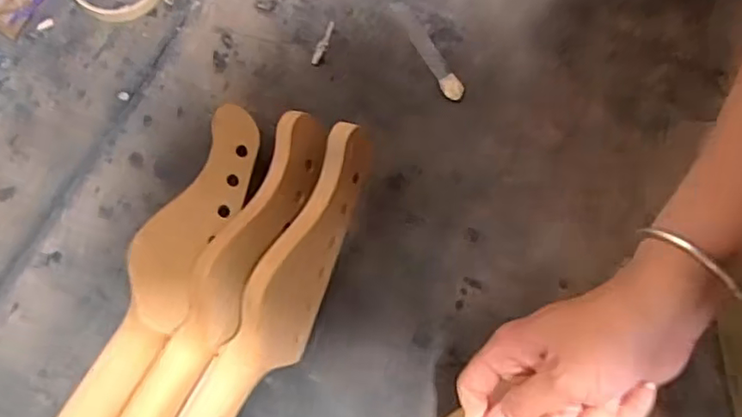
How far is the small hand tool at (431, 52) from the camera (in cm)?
51.4
